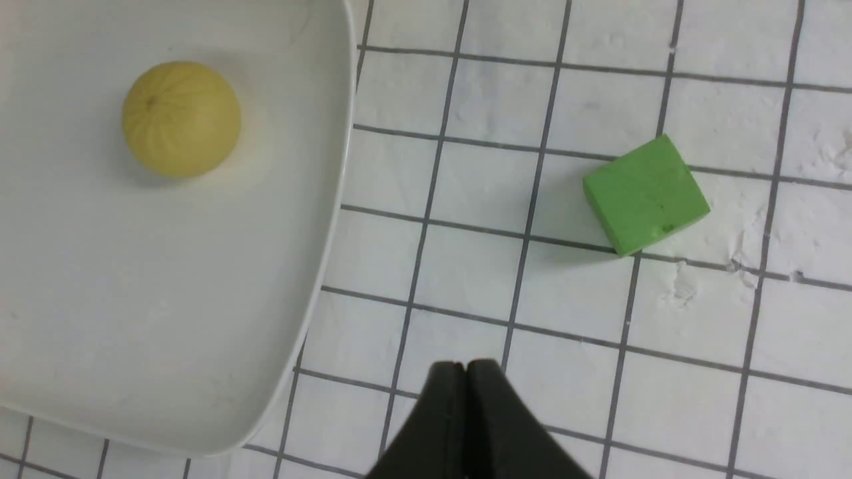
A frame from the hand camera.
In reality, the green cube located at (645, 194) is 37mm wide.
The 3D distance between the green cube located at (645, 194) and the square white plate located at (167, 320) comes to 232mm.
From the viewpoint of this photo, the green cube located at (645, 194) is 229mm away.
